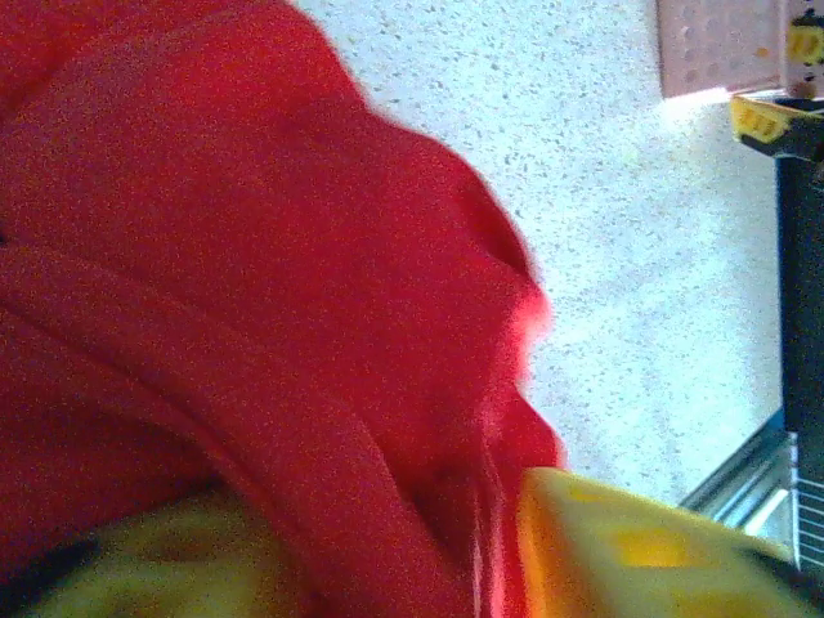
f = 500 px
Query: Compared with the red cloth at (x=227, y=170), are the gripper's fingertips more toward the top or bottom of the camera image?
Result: bottom
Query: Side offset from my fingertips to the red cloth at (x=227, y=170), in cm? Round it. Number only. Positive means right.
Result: -5
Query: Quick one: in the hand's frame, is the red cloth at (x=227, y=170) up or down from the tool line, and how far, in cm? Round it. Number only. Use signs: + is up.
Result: 5
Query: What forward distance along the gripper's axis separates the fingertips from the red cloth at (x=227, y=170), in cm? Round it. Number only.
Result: 6
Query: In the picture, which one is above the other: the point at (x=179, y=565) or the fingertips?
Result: the fingertips
